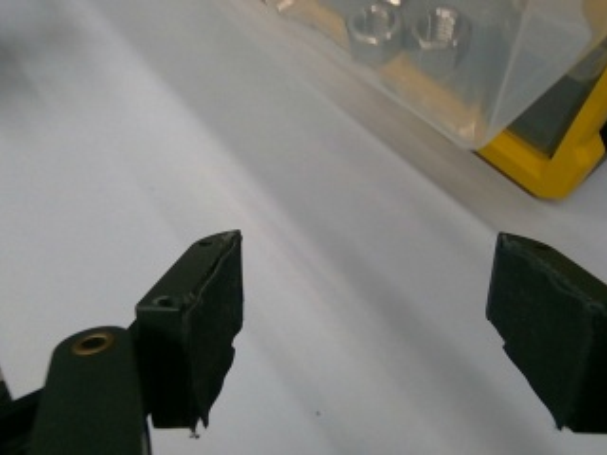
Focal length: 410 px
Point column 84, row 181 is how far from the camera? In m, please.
0.311

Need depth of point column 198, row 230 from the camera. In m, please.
0.275

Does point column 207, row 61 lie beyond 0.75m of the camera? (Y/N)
N

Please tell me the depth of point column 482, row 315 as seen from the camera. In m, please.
0.219

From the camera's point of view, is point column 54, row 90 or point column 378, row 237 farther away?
point column 54, row 90

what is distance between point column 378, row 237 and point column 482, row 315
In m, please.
0.074

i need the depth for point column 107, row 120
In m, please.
0.337

